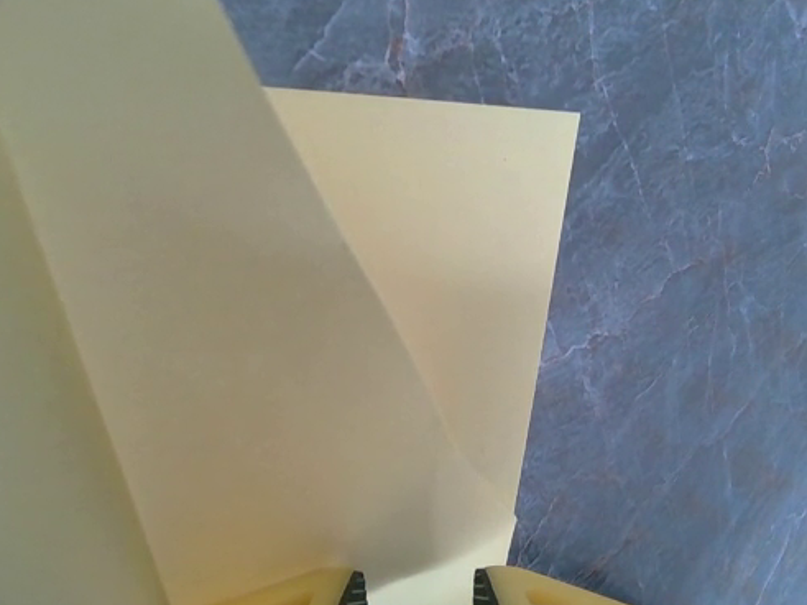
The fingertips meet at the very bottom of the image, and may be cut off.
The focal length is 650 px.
Q: Test item: indicate whether the pale yellow paper at (x=18, y=558) is located left or right of the gripper.
A: Left
Q: Need depth of the pale yellow paper at (x=18, y=558) from the camera.
A: 6.2 cm
Q: Which one, up or down in the camera frame, makes the tool point straight at the pale yellow paper at (x=18, y=558)?
A: Up
